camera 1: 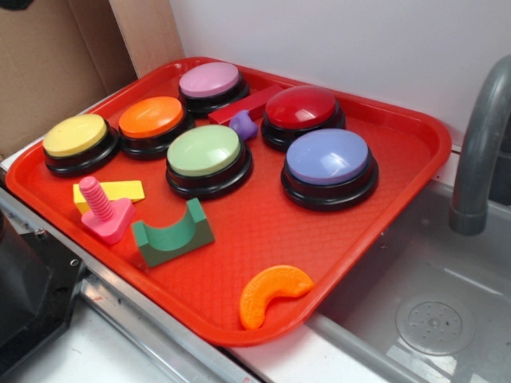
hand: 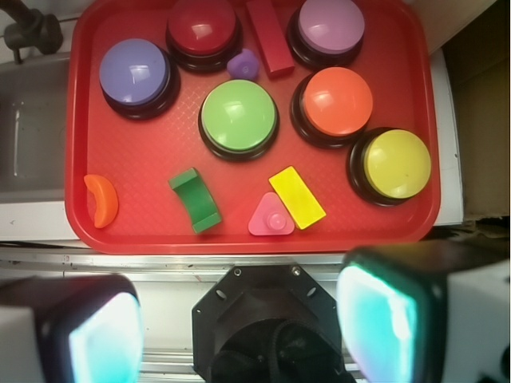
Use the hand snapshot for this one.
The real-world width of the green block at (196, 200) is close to 1.1 inches.
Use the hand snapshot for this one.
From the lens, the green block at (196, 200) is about 10.3 inches away.
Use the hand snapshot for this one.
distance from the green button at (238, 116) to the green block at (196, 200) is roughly 3.6 inches
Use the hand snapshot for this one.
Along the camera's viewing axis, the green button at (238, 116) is 10.0 inches out.
